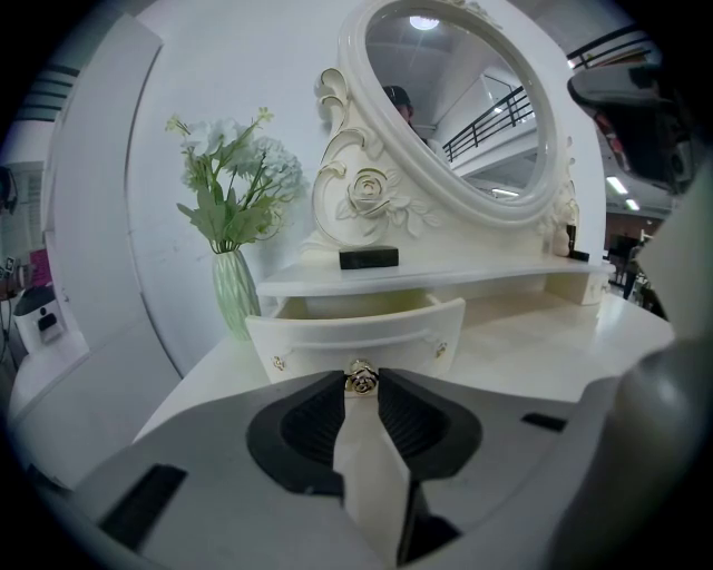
Could you estimate how far the black box at (368, 259) is from the camera?
[A] 8.6 centimeters [B] 4.4 centimeters [C] 2.2 centimeters [D] 17.0 centimeters
D
What's the distance from my viewpoint to pixel (296, 370)?
[A] 19.9 centimeters [B] 34.2 centimeters [C] 11.5 centimeters
C
Is it the case that pixel (407, 199) lies farther from the camera than the gold rose knob at (359, 380)?
[A] No [B] Yes
B
what depth is pixel (255, 172) at
[A] 24.0 centimeters [B] 59.1 centimeters [C] 37.7 centimeters [D] 15.3 centimeters
D
How distant is the gold rose knob at (359, 380) from pixel (365, 345)?
[A] 2.4 centimeters [B] 5.1 centimeters [C] 1.1 centimeters
A
What's the distance between pixel (404, 386) and the black box at (368, 259)?
[A] 6.8 centimeters [B] 12.1 centimeters
B
